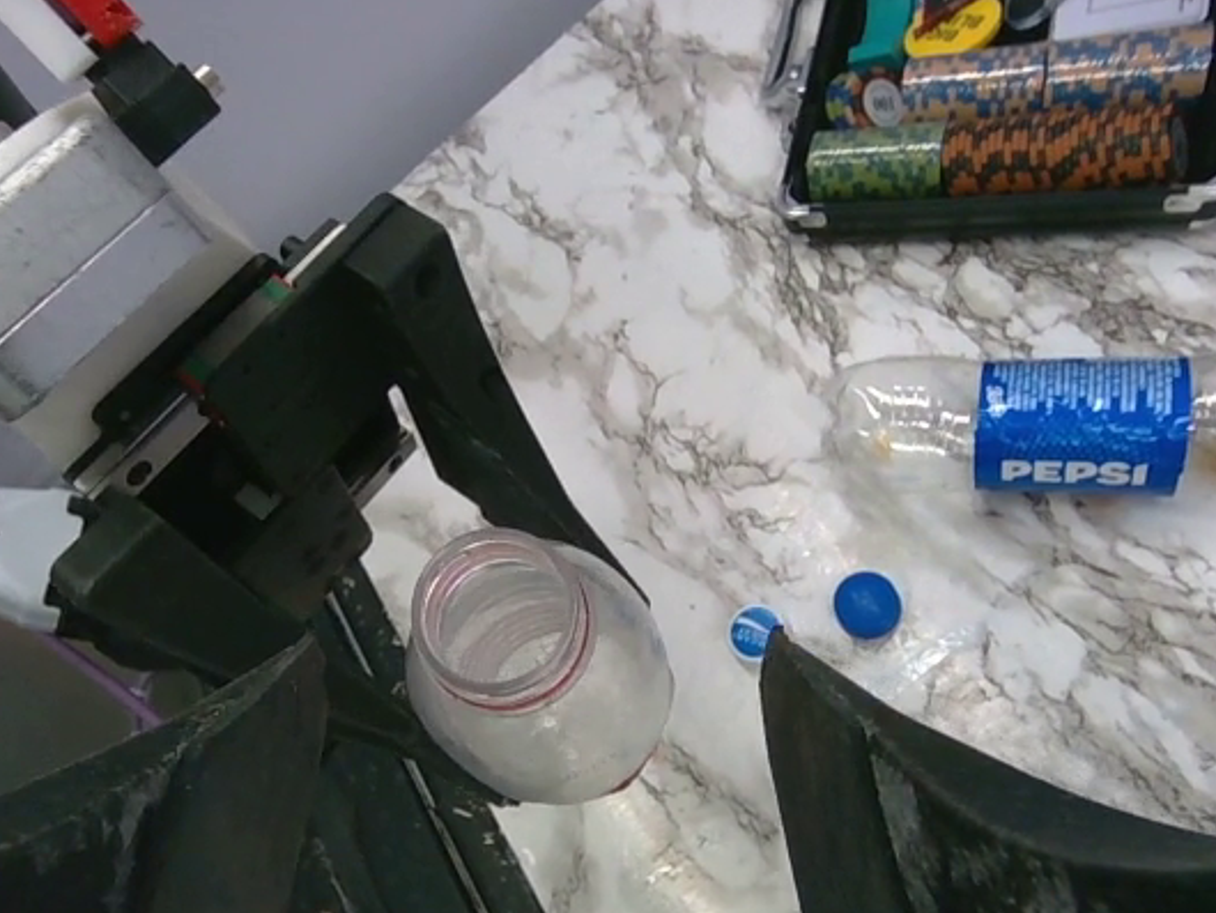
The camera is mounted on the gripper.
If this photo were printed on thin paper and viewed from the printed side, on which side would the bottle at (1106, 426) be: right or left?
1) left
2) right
2
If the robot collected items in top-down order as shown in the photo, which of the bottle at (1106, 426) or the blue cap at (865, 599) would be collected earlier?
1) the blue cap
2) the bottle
2
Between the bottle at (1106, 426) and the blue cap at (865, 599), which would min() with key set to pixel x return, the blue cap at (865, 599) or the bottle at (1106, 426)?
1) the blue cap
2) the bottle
1
